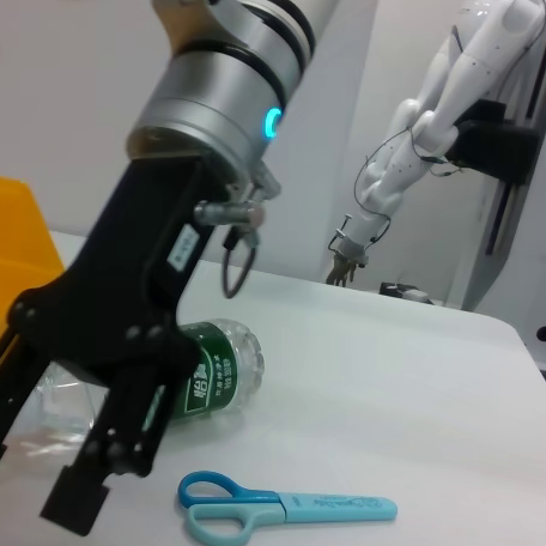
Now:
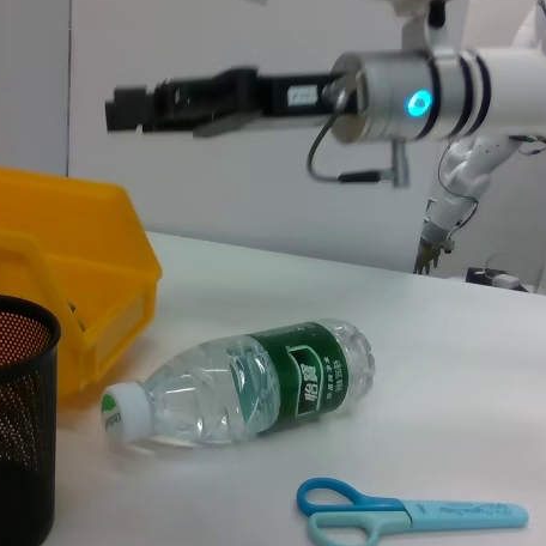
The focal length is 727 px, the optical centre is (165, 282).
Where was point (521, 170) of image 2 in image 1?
[433, 191]
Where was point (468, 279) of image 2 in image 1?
[381, 292]
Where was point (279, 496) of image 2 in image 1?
[162, 489]
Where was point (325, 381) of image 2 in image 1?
[214, 378]
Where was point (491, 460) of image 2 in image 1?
[369, 457]
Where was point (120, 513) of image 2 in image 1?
[0, 505]
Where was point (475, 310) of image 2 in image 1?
[370, 318]
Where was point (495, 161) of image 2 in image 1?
[407, 180]
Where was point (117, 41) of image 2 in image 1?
[35, 40]
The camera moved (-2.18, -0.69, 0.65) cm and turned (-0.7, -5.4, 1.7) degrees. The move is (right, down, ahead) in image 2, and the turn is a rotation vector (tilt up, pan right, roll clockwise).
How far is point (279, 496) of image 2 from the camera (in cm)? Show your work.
In image 1: (162, 489)
Lens distortion: small
Corrected for the turn = (162, 489) rotated by (0.7, 5.4, -1.7) degrees = (237, 479)
Shift in x = 237 - 279 = -42 px
Pixels from centre = 237 - 165 = 72 px
Depth = (focal length · move right - pixels from centre · move ahead) / shift = (727 · (-2.18) - 72 · 0.65) / (-42) = (-1584.86 - 46.8) / (-42) = -1631.66 / (-42) = 38.8 cm
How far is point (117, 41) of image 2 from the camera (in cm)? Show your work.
In image 1: (35, 40)
Lens distortion: small
Corrected for the turn = (35, 40) rotated by (0.7, 5.4, -1.7) degrees = (97, 36)
Shift in x = 97 - 117 = -20 px
Pixels from centre = 97 - 165 = -68 px
Depth = (focal length · move right - pixels from centre · move ahead) / shift = (727 · (-2.18) - (-68) · 0.65) / (-20) = (-1584.86 - (-44.2)) / (-20) = -1540.66 / (-20) = 77.0 cm
